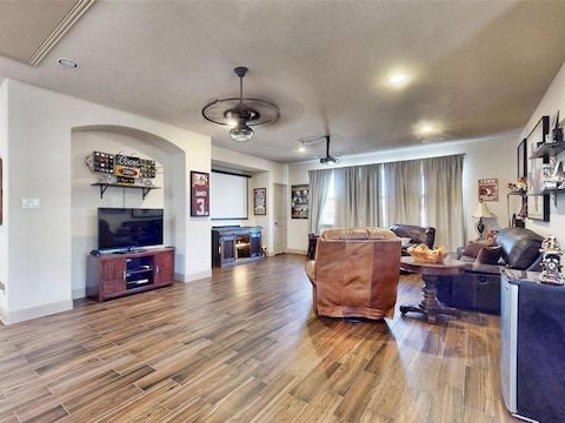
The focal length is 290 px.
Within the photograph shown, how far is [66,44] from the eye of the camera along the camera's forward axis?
228cm

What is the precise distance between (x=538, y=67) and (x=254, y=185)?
606 centimetres

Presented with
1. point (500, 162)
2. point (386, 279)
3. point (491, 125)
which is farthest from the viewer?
point (500, 162)

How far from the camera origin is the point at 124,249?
413 centimetres

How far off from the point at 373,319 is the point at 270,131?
339 centimetres

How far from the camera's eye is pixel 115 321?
3015 millimetres

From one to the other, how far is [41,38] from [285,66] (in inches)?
82.0

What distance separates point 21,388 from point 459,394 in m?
2.94

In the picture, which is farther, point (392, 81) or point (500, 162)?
point (500, 162)

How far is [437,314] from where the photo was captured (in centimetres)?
347

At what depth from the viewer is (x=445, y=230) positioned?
6.51 meters

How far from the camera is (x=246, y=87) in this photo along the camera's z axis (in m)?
3.29

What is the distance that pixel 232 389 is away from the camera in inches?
77.1

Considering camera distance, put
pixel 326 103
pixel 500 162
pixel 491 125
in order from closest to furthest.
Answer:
pixel 326 103 < pixel 491 125 < pixel 500 162

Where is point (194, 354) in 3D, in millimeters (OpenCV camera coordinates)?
(-754, 1204, 2398)

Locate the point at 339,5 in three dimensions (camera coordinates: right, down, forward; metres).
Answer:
(0.37, -1.39, 2.04)

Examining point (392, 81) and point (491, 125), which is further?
point (491, 125)

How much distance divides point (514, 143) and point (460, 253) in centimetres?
254

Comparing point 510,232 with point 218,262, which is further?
point 218,262

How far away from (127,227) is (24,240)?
129 centimetres

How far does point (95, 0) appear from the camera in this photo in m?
1.82

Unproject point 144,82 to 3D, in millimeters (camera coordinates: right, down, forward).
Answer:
(-1542, -1423, 3073)

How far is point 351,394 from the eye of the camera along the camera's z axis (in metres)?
1.99
